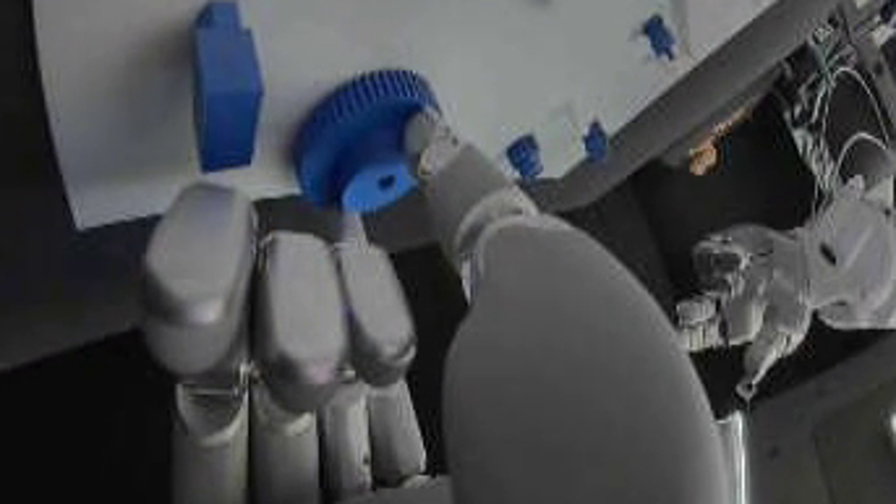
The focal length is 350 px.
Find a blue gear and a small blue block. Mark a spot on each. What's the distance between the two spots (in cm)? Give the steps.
Blue gear: pixel (348, 155), depth ≈ 11.6 cm
Small blue block: pixel (228, 69), depth ≈ 5.6 cm
Gap across the image ≈ 1.1 cm
Depth gap = 11.6 - 5.6 = 6.0 cm
Total distance = √(gap across the image² + depth gap²) = √(1.1² + 6.0²) = 6.1 cm
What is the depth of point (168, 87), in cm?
7.1
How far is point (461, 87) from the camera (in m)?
0.138
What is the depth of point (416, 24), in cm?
9.8
